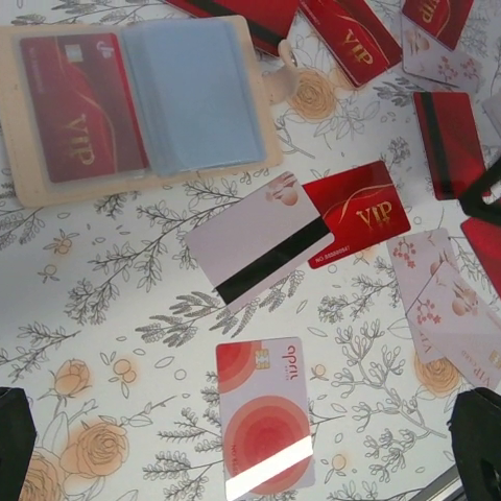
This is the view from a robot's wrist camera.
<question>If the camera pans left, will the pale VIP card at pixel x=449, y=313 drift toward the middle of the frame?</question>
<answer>no</answer>
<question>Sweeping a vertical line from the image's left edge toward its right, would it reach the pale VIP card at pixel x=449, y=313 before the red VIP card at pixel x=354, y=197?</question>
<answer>no</answer>
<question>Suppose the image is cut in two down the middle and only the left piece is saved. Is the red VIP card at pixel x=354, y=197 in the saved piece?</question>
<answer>no</answer>
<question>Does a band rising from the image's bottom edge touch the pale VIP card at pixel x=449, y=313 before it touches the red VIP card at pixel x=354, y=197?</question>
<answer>yes</answer>
